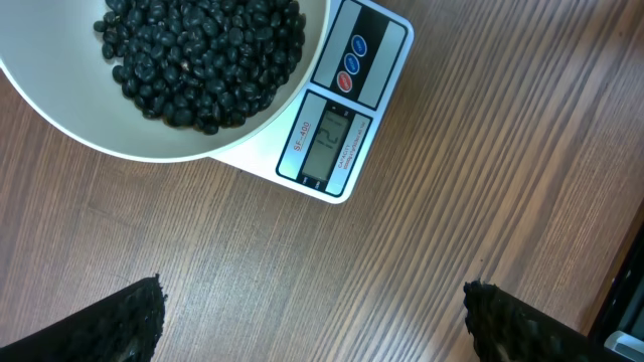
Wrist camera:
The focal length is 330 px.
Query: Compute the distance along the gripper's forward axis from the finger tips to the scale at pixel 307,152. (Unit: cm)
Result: Looks like 16.5 centimetres.
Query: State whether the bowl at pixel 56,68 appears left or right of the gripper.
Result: For the bowl at pixel 56,68, it's left.
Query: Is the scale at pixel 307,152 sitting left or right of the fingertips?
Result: The scale at pixel 307,152? left.
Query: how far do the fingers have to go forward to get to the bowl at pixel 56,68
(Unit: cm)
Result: 11.9 centimetres in the pointing direction.
